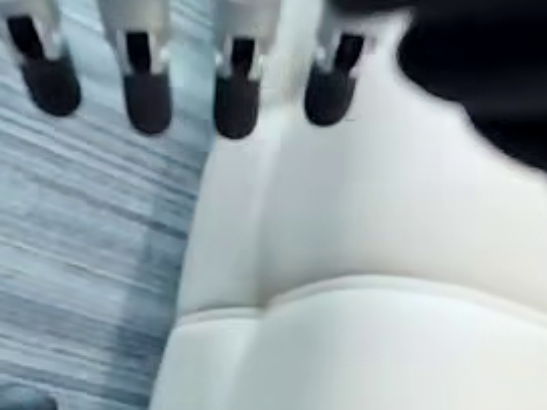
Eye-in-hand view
Q: Assess if the point at (231, 172) is at a larger distance from the camera than the point at (469, 17). Answer yes or no.
A: yes
Q: How much distance separates the camera from the point at (479, 376)? [inches]
A: 12.3in
Q: camera to the point at (511, 346) distance pls
[inches]
A: 12.7in
Q: Give me the range from the camera to the point at (495, 263). [inches]
A: 13.3in
Q: What depth would a depth sensor at the camera report for the point at (51, 130)? [inches]
A: 22.9in
